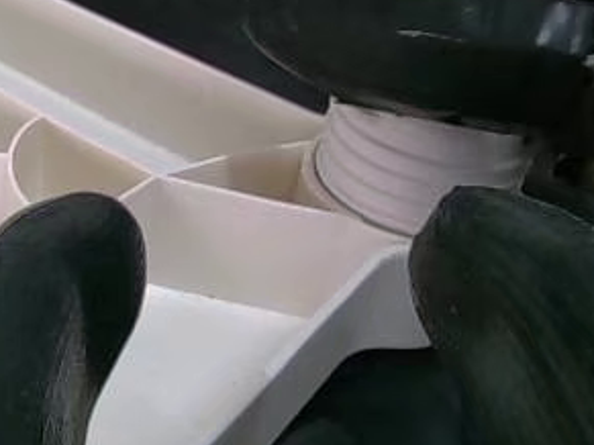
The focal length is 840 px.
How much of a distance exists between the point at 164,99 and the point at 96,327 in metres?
0.14

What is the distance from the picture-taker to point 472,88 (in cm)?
16.1

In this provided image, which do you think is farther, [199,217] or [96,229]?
[199,217]

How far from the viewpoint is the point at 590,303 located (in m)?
0.07

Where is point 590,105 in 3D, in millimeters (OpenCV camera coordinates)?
(54, -22, 161)

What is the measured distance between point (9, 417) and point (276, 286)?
12.9 centimetres

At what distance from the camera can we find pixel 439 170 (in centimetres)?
18.0

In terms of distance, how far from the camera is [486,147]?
17.8cm

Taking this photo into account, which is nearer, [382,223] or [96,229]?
[96,229]

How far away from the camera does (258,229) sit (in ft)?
0.60

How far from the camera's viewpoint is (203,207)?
0.598 ft

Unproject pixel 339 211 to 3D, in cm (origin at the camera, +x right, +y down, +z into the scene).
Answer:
(0.9, -0.3, 18.8)

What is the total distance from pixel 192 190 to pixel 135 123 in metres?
0.05

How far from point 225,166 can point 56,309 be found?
13.0 centimetres

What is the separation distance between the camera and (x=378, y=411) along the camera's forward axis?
0.616 ft

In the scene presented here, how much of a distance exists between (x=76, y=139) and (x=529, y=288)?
0.13 meters

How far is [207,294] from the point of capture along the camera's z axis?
0.19m

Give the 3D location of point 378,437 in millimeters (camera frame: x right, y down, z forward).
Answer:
(17, 46, 184)

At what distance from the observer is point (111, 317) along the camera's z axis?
89 millimetres

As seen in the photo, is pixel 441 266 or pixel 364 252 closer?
pixel 441 266
